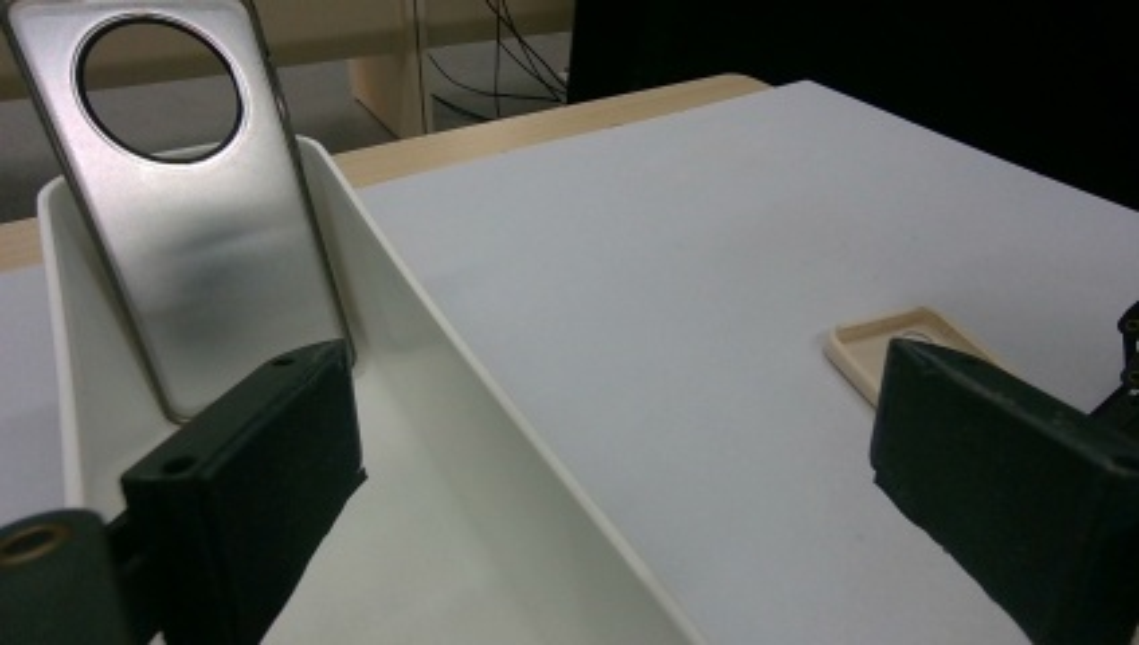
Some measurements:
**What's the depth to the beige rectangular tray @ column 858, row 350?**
32 cm

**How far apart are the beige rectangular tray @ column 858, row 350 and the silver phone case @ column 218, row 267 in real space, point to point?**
32 cm

